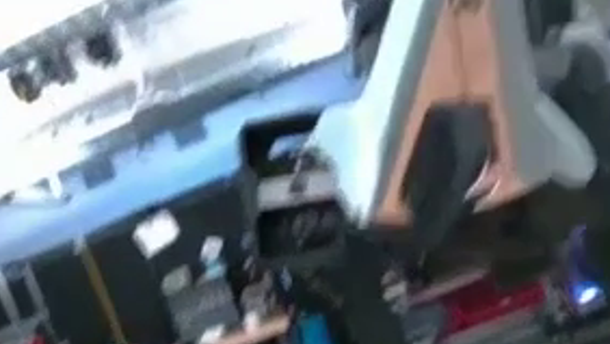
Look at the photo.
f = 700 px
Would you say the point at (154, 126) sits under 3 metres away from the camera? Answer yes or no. no
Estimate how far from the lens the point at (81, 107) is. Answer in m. about 4.98 metres
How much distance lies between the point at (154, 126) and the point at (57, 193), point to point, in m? about 0.84 metres
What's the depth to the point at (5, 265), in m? about 4.81 metres
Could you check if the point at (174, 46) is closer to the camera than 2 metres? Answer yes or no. no
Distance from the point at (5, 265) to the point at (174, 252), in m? about 1.21 metres
